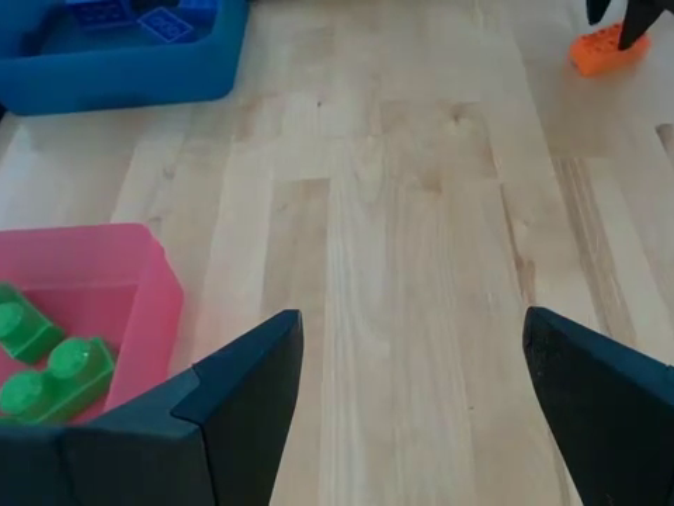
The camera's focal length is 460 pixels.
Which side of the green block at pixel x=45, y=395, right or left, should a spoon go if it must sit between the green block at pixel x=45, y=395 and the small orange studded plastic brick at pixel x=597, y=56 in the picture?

Right

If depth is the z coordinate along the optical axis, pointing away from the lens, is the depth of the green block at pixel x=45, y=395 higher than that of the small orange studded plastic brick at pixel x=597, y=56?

No

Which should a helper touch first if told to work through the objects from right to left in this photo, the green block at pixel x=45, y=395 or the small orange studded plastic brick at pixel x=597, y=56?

The small orange studded plastic brick

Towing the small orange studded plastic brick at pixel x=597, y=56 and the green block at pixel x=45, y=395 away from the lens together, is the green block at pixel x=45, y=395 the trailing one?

Yes

